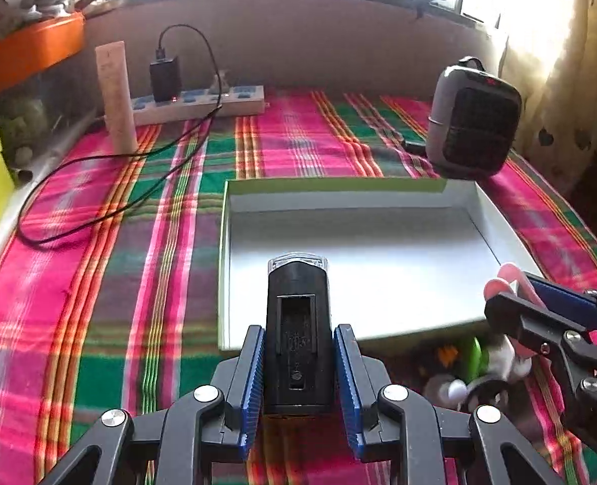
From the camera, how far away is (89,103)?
1.545 feet

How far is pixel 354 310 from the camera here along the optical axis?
20.5 centimetres

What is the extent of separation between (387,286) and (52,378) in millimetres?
252

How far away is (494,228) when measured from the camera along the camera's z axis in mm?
249

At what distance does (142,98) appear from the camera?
0.424m

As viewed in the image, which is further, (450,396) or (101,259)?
(101,259)

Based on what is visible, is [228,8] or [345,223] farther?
[228,8]

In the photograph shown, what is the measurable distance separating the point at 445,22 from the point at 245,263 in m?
0.675

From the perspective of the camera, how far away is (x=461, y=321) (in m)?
0.160

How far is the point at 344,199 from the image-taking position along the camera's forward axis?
27.1 centimetres

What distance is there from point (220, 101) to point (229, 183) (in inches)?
9.25

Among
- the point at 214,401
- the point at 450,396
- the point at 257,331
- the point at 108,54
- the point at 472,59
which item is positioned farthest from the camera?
the point at 472,59

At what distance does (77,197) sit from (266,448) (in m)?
0.310

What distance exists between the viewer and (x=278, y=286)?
0.398 ft

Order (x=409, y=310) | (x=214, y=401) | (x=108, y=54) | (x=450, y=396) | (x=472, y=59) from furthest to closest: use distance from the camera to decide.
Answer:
(x=472, y=59) > (x=108, y=54) > (x=409, y=310) > (x=450, y=396) > (x=214, y=401)

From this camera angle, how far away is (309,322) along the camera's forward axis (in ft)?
0.366

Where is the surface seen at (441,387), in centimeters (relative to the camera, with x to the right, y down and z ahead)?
(8.1, 8.1, 14.9)

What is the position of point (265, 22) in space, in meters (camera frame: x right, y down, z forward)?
(-0.061, -0.409, 0.471)

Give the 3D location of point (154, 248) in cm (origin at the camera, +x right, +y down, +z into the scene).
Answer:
(-11.8, 0.4, 23.6)

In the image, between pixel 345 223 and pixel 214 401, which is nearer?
pixel 214 401

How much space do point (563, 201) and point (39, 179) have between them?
0.767m

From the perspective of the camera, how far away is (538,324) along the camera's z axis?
3.99 inches

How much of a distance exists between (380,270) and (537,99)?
756mm
